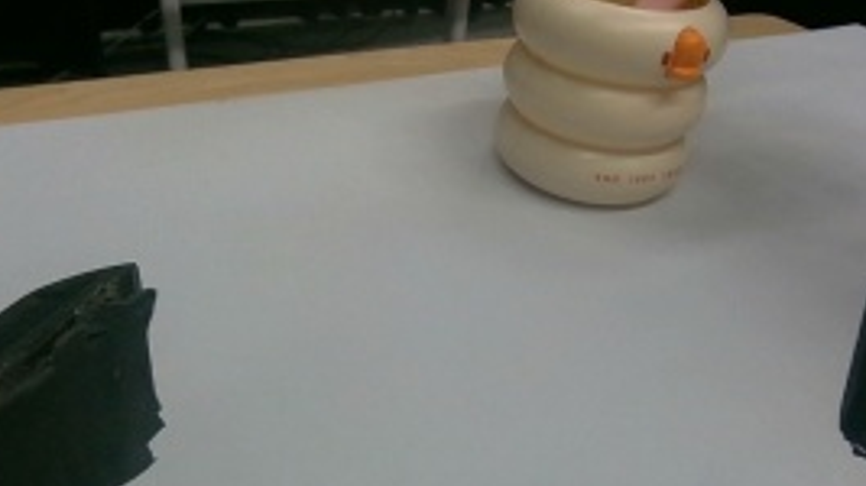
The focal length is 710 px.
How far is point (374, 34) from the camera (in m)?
2.186
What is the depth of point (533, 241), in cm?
33.2
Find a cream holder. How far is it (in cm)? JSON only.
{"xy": [611, 59], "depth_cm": 31.0}
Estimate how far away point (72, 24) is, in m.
1.545
